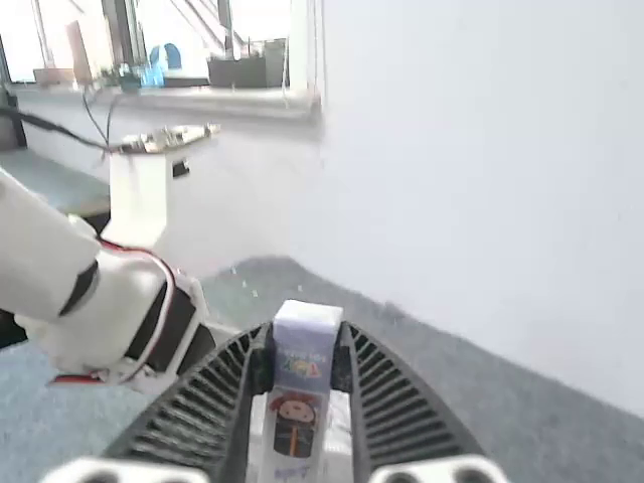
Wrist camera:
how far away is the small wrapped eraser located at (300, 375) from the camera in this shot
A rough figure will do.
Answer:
5 in.
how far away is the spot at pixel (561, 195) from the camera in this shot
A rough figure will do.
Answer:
17 in.
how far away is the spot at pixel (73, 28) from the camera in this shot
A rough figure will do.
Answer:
46 in.
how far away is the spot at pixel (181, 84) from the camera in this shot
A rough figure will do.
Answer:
34 in.
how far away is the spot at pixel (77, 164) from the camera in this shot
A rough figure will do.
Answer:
55 in.
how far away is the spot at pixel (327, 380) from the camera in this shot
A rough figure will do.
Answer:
5 in.
